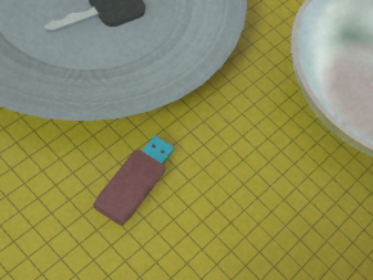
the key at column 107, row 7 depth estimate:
29 cm
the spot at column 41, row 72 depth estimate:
27 cm
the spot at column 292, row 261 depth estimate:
24 cm
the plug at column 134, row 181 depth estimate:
25 cm
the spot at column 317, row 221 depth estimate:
26 cm
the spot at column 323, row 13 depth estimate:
30 cm
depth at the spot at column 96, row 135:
26 cm
